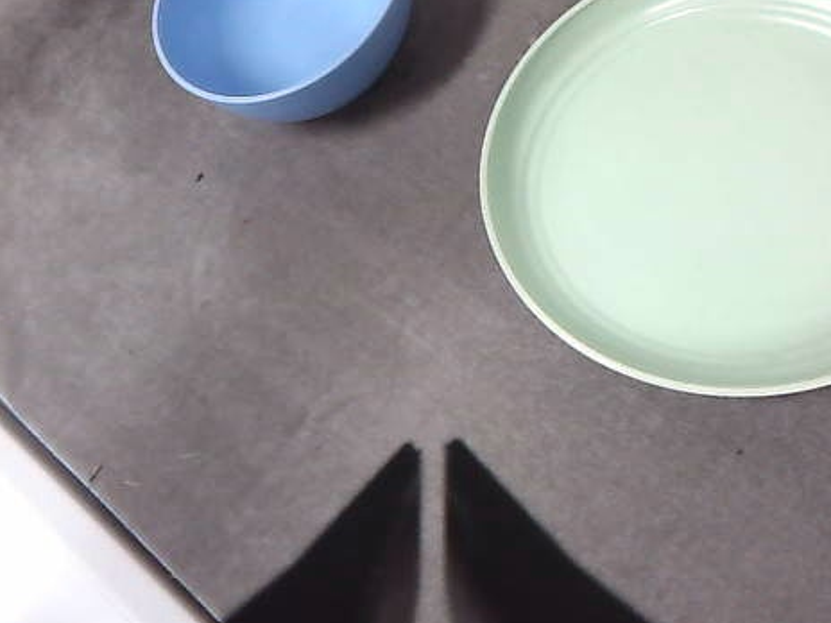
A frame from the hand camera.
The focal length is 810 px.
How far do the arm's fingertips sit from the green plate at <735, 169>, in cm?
26.3

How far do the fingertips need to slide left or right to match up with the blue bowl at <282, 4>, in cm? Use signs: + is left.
8.1

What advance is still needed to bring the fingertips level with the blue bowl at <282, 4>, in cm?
36.6

